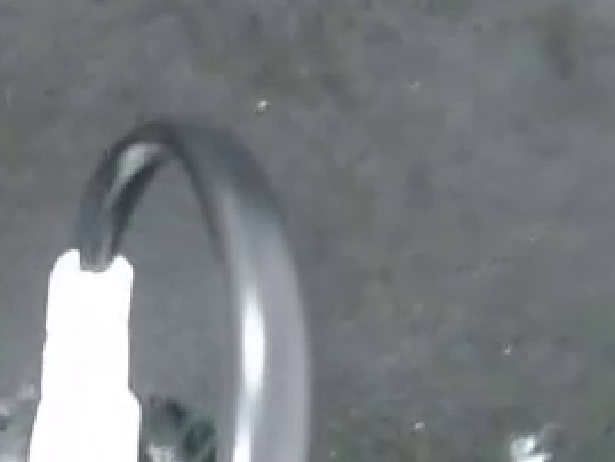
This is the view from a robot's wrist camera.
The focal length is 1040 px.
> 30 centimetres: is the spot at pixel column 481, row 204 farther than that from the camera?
no
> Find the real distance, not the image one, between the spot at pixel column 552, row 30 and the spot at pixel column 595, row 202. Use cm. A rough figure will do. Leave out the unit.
3
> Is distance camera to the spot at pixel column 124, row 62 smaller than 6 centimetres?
no
